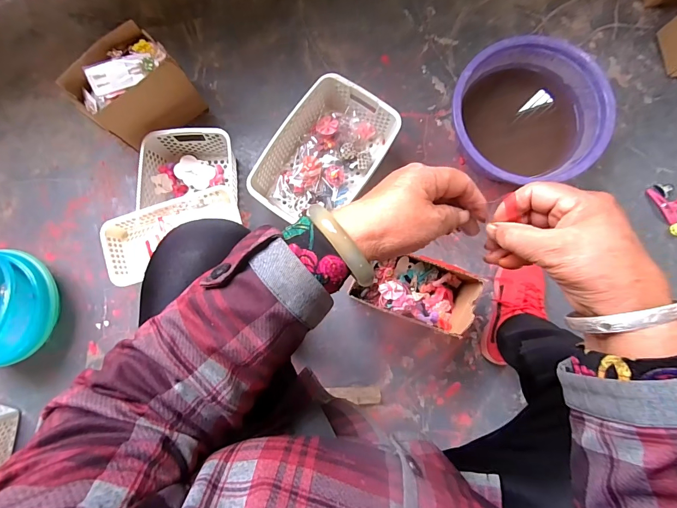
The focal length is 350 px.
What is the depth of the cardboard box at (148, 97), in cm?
73.2
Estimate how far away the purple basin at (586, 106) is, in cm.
71.9
